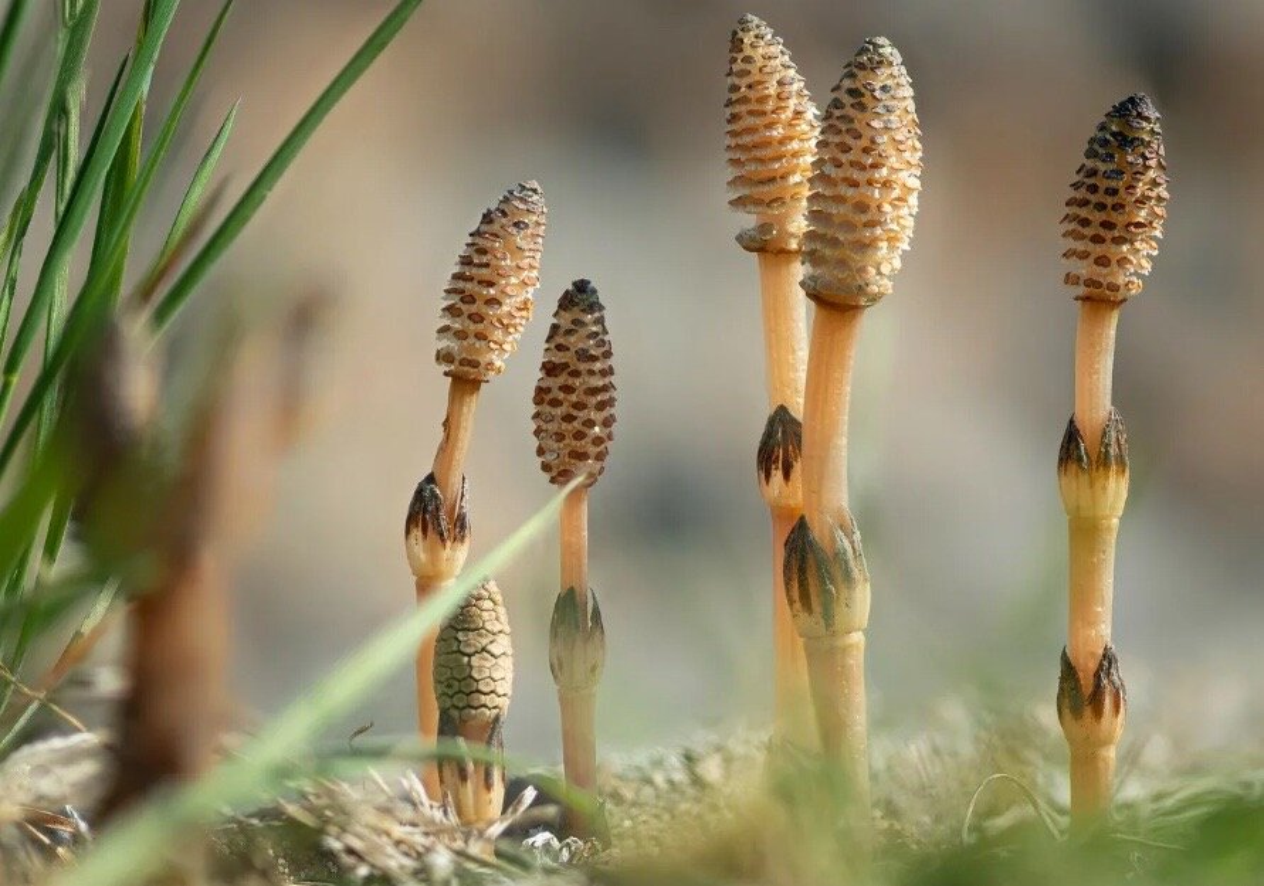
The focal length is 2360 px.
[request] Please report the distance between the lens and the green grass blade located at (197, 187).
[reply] roughly 274 millimetres
